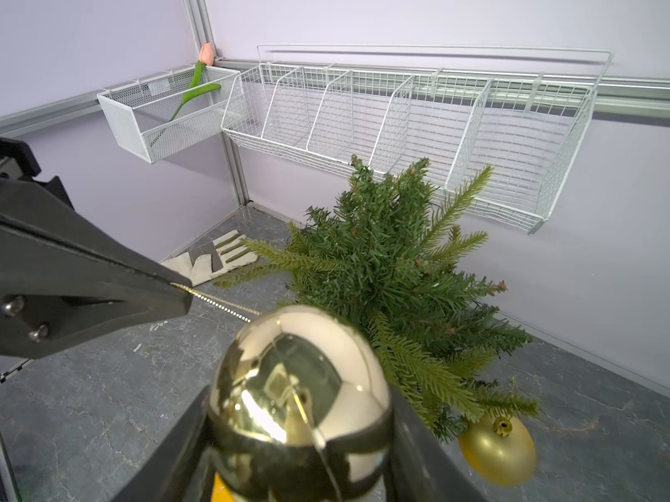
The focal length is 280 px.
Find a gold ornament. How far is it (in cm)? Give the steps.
Position in the image: (498, 446)
Edge pixels: (471, 466), (530, 435)
Size in the image = √((530 - 471)² + (466 - 435)²) = 67 px
True size ≈ 5.4 cm
Distance from the camera = focal length × true size / size in the image = 280 × 5.4 / 67 = 22.6 cm
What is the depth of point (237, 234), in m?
0.821
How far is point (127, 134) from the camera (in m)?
0.560
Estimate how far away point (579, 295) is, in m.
0.463
